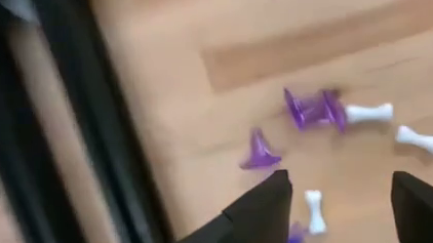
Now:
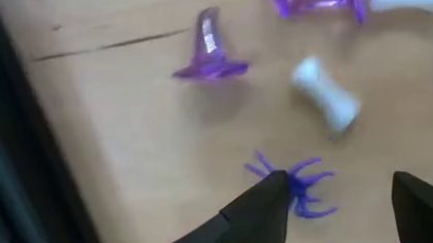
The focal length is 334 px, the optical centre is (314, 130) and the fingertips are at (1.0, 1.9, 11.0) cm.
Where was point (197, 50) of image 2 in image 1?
[251, 150]
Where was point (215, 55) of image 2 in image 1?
[262, 153]
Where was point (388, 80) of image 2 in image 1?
[363, 160]
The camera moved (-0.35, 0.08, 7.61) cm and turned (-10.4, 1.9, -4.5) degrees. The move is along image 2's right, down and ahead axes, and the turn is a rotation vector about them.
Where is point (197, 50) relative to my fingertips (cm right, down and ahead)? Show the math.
Same point in image 1: (251, 150)
Lens distortion: small
With the camera's turn undone = (251, 150) rotated by (10.4, -1.9, 4.5) degrees = (240, 84)
Disparity in x = 240 - 197 = 43 px
Pixels from centre = 240 - 314 = -74 px
Depth = (focal length × move right - pixels from centre × move ahead) / disparity = (334 × (-0.35) - (-74) × 7.61) / 43 = (-116.9 - (-563.14)) / 43 = 446.24 / 43 = 10.4 cm
Right of the camera = (x - centre x) × depth / focal length = (197 - 314) × 10.4 / 334 = -3.6 cm
Down from the camera = (y - centre y) × depth / focal length = (50 - 130) × 10.4 / 334 = -2.5 cm
From the fingertips = (right, down, depth) - fingertips = (-3.6, -2.5, 10.4) - (1.0, 1.9, 11.0) = (-4.6, -4.4, -0.6) cm
Would closing now pinch that exact spot? no
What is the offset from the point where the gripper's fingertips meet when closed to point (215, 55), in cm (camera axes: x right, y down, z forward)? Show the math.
Same point in image 1: (262, 153)
Lens distortion: small
With the camera's turn undone = (262, 153) rotated by (10.4, -1.9, 4.5) degrees = (251, 88)
Disparity in x = 251 - 215 = 36 px
Pixels from centre = 251 - 314 = -63 px
Depth = (focal length × move right - pixels from centre × move ahead) / disparity = (334 × (-0.35) - (-63) × 7.61) / 36 = (-116.9 - (-479.43)) / 36 = 362.53 / 36 = 10.1 cm
Right of the camera = (x - centre x) × depth / focal length = (215 - 314) × 10.1 / 334 = -3.0 cm
Down from the camera = (y - centre y) × depth / focal length = (55 - 130) × 10.1 / 334 = -2.3 cm
From the fingertips = (right, down, depth) - fingertips = (-3.0, -2.3, 10.1) - (1.0, 1.9, 11.0) = (-4.0, -4.2, -0.9) cm
Would closing now pinch that exact spot? no
